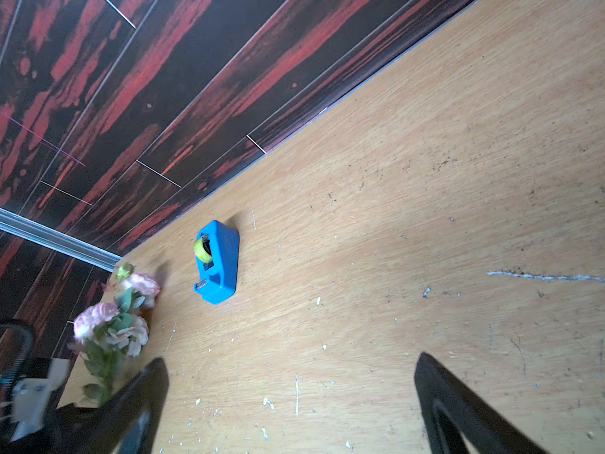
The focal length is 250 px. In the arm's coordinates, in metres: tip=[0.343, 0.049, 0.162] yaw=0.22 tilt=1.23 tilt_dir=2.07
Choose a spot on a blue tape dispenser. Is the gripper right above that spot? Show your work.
Blue tape dispenser: pixel (217, 240)
Going straight down, the gripper lands at: (412, 408)
Error right in the image ~ -0.219 m
Error up in the image ~ 0.210 m
Image right, in the arm's axes = (cos(yaw), sin(yaw)) = (cos(0.22), sin(0.22)) = (0.976, 0.218)
Image up, in the arm's axes = (-sin(yaw), cos(yaw)) = (-0.218, 0.976)
Move = error right * image right + error up * image up = -0.219 * (0.976, 0.218) + 0.210 * (-0.218, 0.976) = (-0.260, 0.157) m
New position = tip + move = (0.343, 0.049) + (-0.260, 0.157) = (0.083, 0.206) m
Length of the move = sqrt((-0.260)**2 + 0.157**2) = 0.304 m
Lined up (within 0.02 m)? 0.304 >= 0.02, so no
